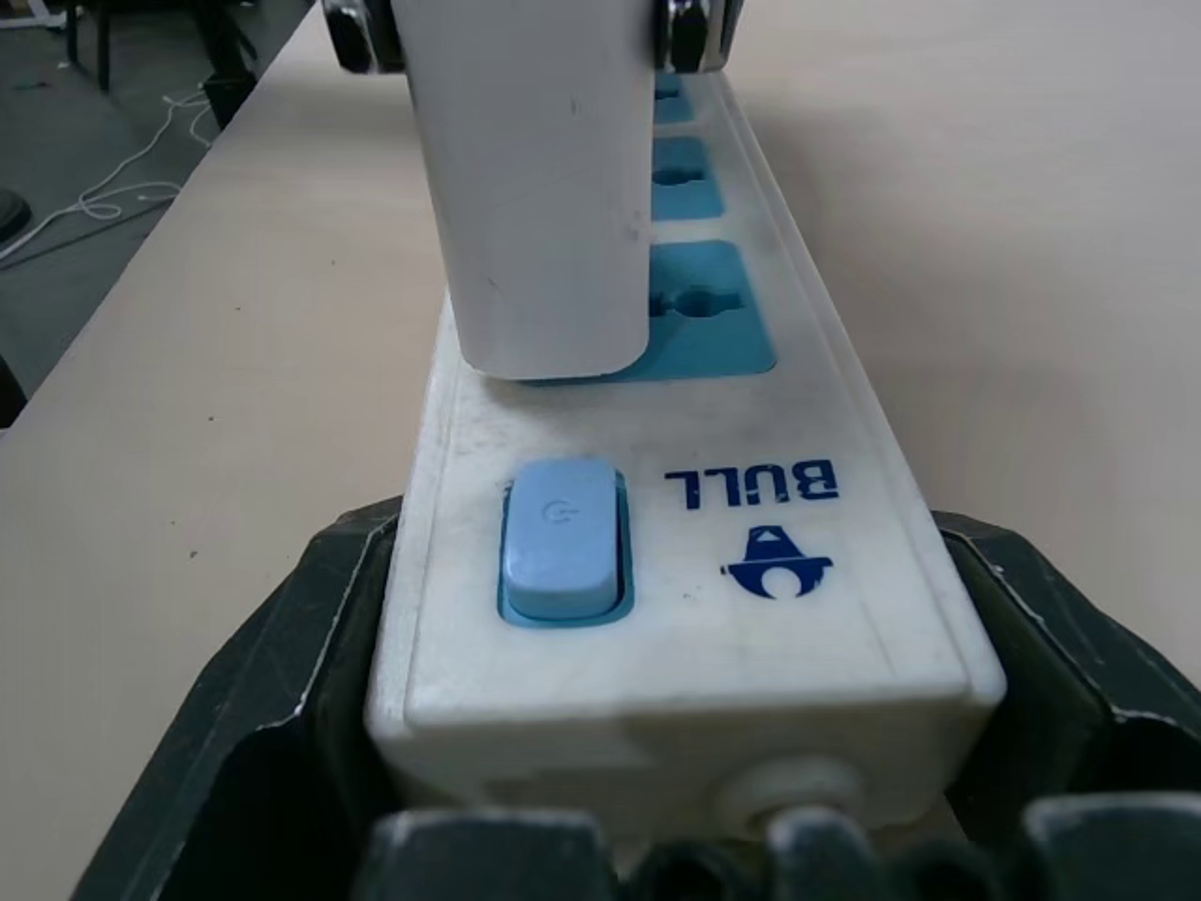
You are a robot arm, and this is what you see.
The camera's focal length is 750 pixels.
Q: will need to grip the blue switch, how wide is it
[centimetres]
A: Roughly 1.1 centimeters
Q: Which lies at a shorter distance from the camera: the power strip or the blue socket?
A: The power strip
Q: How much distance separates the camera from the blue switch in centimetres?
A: Roughly 6.8 centimeters
